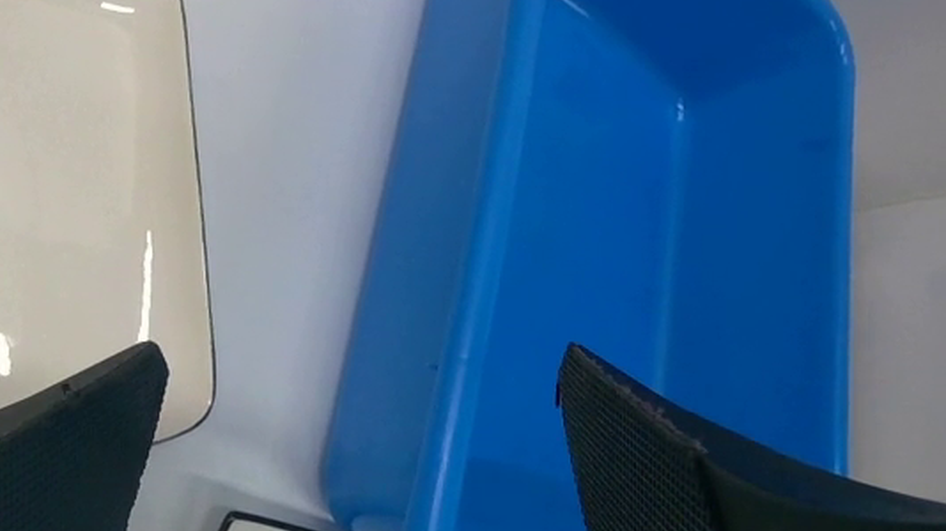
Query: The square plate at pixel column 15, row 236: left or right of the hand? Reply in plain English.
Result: Easy: left.
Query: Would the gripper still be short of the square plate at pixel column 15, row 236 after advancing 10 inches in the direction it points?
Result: No.
